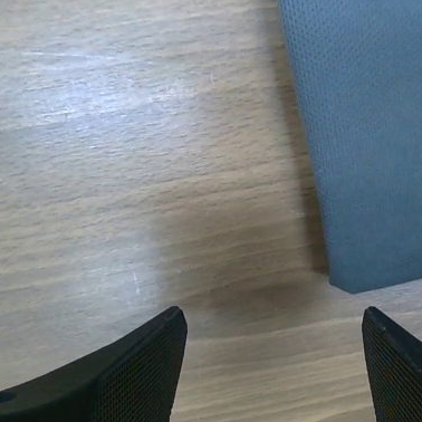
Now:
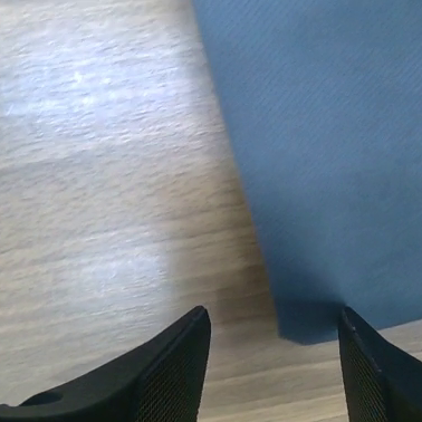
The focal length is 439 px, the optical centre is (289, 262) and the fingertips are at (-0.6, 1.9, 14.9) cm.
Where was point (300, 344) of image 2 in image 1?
[349, 294]
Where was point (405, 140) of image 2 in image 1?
out of view
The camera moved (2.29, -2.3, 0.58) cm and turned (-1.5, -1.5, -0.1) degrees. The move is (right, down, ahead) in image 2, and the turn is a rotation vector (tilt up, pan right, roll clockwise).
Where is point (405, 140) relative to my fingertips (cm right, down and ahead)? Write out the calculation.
In image 1: out of view, so can't triangulate
Depth ~ 14.4 cm
Right of the camera = (x - centre x) * depth / focal length = (405 - 289) * 14.4 / 439 = 3.8 cm
Down from the camera = (y - centre y) * depth / focal length = (140 - 262) * 14.4 / 439 = -4.0 cm
From the fingertips = (right, down, depth) - fingertips = (3.8, -4.0, 14.4) - (-0.6, 1.9, 14.9) = (4.4, -5.9, -0.5) cm
Between the fingers? no
